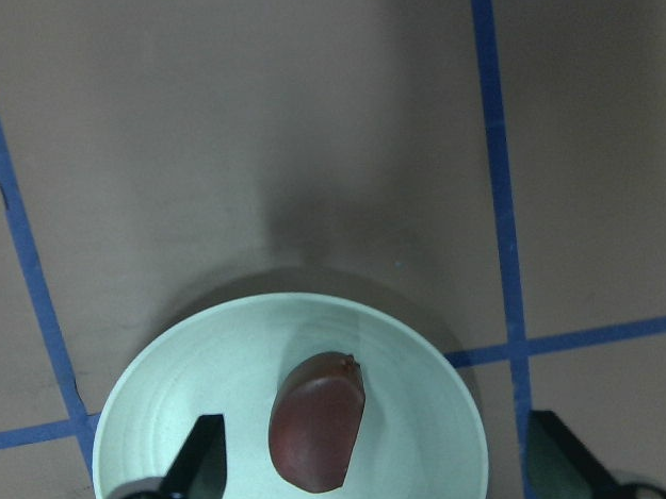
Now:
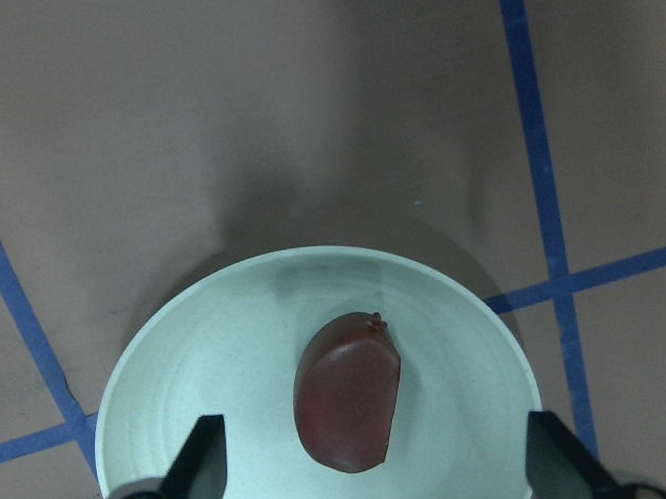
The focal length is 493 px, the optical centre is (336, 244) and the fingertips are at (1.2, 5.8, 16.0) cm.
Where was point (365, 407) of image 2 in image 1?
[330, 435]
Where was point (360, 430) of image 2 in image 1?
[324, 455]
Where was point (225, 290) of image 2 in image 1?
[224, 321]
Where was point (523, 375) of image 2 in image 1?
[473, 423]
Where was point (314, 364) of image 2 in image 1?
[291, 392]
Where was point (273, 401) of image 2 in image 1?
[253, 421]
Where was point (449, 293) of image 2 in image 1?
[415, 344]
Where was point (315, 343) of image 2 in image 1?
[295, 374]
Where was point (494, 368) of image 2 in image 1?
[450, 415]
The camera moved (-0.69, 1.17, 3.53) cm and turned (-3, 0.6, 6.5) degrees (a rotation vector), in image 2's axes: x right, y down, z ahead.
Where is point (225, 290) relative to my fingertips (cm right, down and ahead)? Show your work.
In image 1: (224, 321)
Lens distortion: small
Corrected for the turn = (224, 321) rotated by (3, -0.6, -6.5) degrees = (227, 307)
Shift in y = 307 - 290 = 17 px
Pixels from centre = 307 - 244 = 63 px
Depth = (focal length * move down - pixels from centre * move ahead) / shift = (493 * 1.17 - 63 * 3.53) / 17 = (576.81 - 222.39) / 17 = 354.42 / 17 = 20.8 cm
Right of the camera = (x - centre x) * depth / focal length = (225 - 336) * 20.8 / 493 = -4.7 cm
Down from the camera = (y - centre y) * depth / focal length = (290 - 244) * 20.8 / 493 = 1.9 cm
Offset = (right, down, depth) - fingertips = (-4.7, 1.9, 20.8) - (1.2, 5.8, 16.0) = (-5.9, -3.9, 4.8) cm
If I closed now, would that point be between the fingertips? no
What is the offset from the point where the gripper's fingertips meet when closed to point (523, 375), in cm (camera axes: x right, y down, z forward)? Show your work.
In image 1: (473, 423)
Lens distortion: small
Corrected for the turn = (473, 423) rotated by (3, -0.6, -6.5) degrees = (483, 378)
Shift in x = 483 - 523 = -40 px
Pixels from centre = 483 - 336 = 147 px
Depth = (focal length * move right - pixels from centre * move ahead) / shift = (493 * (-0.69) - 147 * 3.53) / (-40) = (-340.17 - 518.91) / (-40) = -859.08 / (-40) = 21.5 cm
Right of the camera = (x - centre x) * depth / focal length = (523 - 336) * 21.5 / 493 = 8.2 cm
Down from the camera = (y - centre y) * depth / focal length = (375 - 244) * 21.5 / 493 = 5.7 cm
Offset = (right, down, depth) - fingertips = (8.2, 5.7, 21.5) - (1.2, 5.8, 16.0) = (7.0, -0.1, 5.5) cm
If I closed now, would that point be between the fingertips? no
